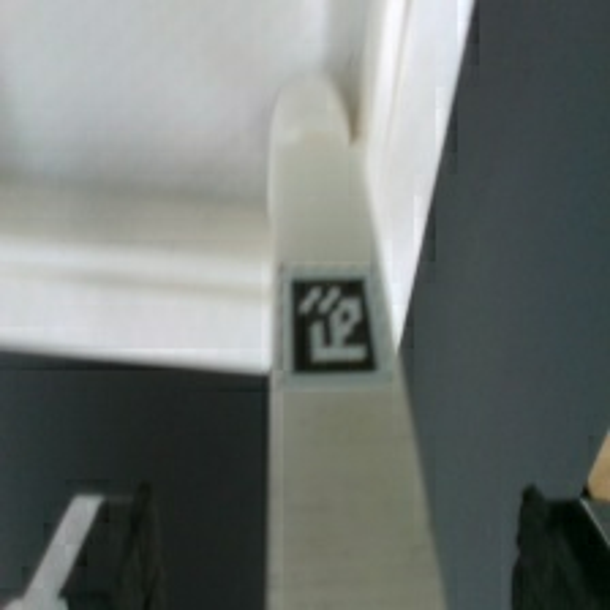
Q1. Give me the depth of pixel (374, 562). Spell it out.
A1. Eight centimetres.

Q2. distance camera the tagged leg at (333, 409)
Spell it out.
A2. Ten centimetres.

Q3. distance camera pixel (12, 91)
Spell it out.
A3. Seventeen centimetres.

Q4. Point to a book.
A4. Book not visible.

